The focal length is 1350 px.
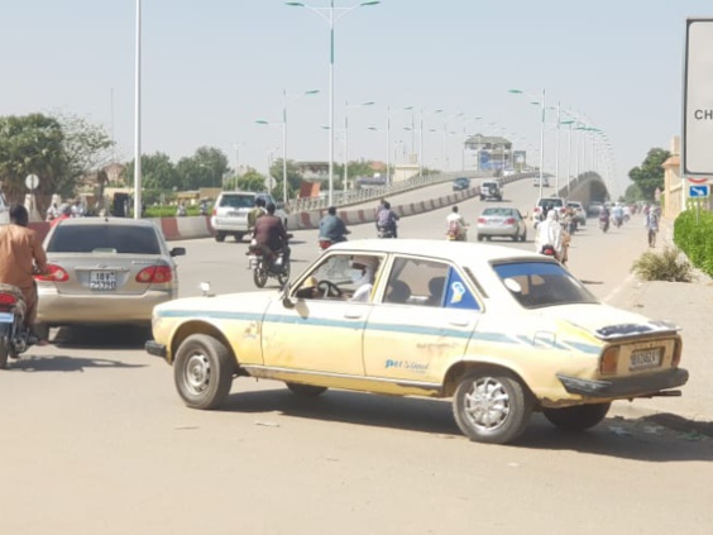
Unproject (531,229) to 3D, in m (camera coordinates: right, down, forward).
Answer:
(9.33, -2.02, 71.64)

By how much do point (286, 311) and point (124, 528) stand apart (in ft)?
12.7

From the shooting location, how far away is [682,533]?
710 centimetres

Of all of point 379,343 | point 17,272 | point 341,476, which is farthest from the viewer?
point 17,272

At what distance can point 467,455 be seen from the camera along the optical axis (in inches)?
366

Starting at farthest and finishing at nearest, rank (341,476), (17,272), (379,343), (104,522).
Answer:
(17,272), (379,343), (341,476), (104,522)

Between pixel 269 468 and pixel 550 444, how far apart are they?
2313 millimetres

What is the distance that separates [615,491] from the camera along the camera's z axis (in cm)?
822

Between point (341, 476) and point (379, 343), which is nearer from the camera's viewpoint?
point (341, 476)

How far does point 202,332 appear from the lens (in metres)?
11.3

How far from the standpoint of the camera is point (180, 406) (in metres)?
11.3

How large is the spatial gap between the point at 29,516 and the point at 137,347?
8687 mm

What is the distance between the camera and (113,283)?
15569mm

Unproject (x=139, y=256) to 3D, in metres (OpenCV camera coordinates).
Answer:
(-2.56, -0.13, 16.04)

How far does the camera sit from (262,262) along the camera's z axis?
25397 millimetres

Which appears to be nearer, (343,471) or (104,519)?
(104,519)

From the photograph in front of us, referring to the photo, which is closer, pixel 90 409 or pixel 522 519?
pixel 522 519

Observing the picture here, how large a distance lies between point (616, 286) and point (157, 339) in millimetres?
18515

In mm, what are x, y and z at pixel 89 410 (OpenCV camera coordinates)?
(-2174, 1162, 11066)

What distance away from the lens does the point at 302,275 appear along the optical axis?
10828mm

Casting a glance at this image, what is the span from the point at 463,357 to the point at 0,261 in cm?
575

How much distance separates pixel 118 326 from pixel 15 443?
25.8ft

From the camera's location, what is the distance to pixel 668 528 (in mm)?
7216
